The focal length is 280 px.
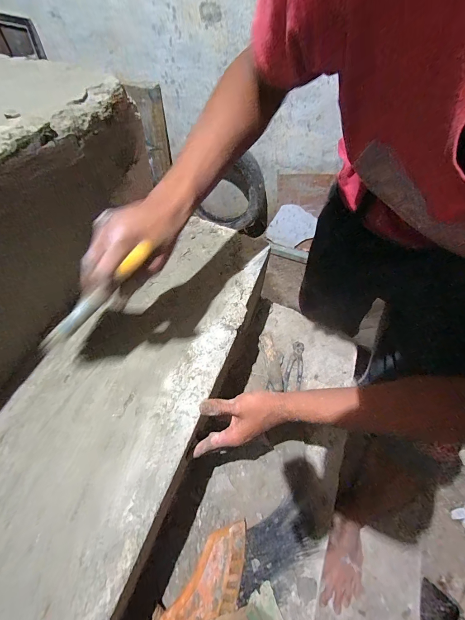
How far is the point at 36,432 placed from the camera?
39.5 cm

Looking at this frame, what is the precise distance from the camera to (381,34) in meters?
0.229

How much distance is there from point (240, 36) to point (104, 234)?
1.098m

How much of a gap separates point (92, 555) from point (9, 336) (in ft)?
0.993

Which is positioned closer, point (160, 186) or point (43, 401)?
point (160, 186)

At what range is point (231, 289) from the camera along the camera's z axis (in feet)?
1.806

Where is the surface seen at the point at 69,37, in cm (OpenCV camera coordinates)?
(-69.4, -116.0, 119.5)

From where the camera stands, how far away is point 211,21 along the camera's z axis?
97.9 cm

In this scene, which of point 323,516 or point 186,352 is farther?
point 323,516

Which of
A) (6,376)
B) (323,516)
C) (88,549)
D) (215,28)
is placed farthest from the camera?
(215,28)

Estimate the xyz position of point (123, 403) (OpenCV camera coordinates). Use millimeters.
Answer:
(-165, 141, 425)

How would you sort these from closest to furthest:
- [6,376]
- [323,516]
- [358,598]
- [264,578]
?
[6,376] → [264,578] → [323,516] → [358,598]

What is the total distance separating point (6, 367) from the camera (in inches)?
16.02

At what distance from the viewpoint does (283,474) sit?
0.583 m

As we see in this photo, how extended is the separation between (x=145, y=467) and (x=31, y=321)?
269 mm

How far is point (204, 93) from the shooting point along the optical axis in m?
1.181

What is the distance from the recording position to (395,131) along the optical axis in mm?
282

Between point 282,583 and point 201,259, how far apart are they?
0.615 metres

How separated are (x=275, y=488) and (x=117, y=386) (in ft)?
1.258

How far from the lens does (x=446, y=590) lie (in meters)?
0.875

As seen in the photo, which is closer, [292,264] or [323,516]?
[323,516]

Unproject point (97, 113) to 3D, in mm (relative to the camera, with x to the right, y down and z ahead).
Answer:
(-196, -284, 406)

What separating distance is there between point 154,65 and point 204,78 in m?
0.216
